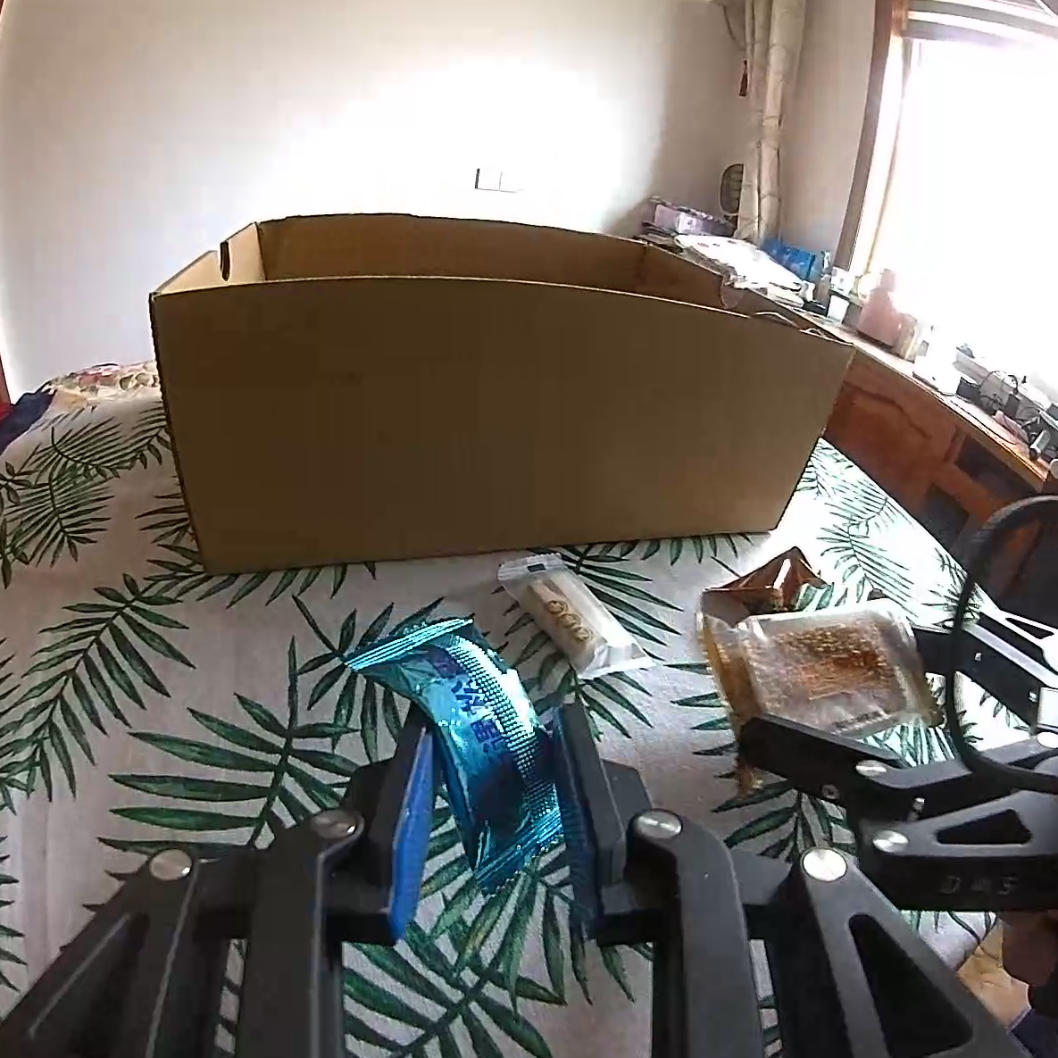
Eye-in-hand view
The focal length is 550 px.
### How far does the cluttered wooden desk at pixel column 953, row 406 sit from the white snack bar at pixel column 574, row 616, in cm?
roughly 127.8 cm

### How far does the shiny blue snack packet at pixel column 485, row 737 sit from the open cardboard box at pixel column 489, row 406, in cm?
roughly 12.5 cm

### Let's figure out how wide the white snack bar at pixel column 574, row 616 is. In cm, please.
Maybe 2.3 cm.

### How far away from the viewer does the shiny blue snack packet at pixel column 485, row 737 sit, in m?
The shiny blue snack packet at pixel column 485, row 737 sits about 0.105 m away.

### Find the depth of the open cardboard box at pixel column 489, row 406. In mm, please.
The open cardboard box at pixel column 489, row 406 sits about 190 mm away.

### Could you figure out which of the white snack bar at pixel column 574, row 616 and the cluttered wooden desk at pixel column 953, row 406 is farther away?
That's the cluttered wooden desk.

